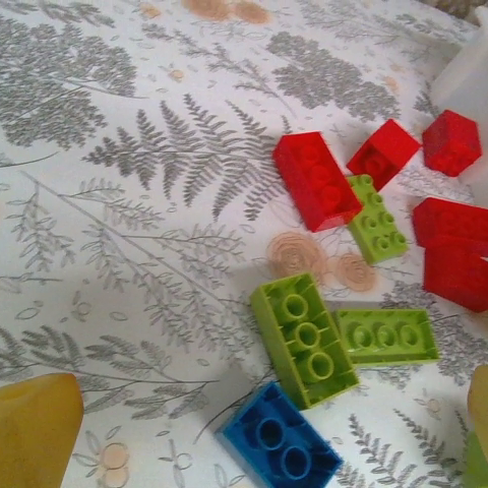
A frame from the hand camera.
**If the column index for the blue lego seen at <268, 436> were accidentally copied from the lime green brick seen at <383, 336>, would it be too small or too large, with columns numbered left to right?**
Too large.

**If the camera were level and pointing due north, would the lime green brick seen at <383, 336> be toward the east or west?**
East.

